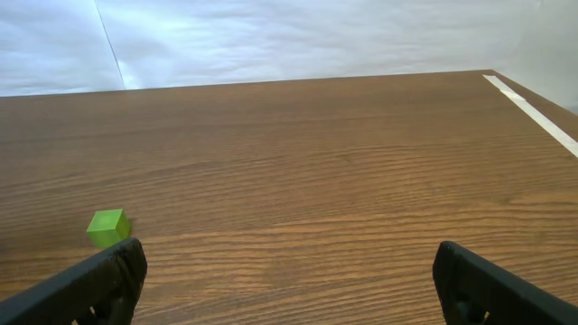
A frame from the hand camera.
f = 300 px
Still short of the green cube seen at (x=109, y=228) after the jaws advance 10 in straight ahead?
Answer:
No.
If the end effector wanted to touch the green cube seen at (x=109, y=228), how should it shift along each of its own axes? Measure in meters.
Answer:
left: 0.176, then down: 0.115, then forward: 0.146
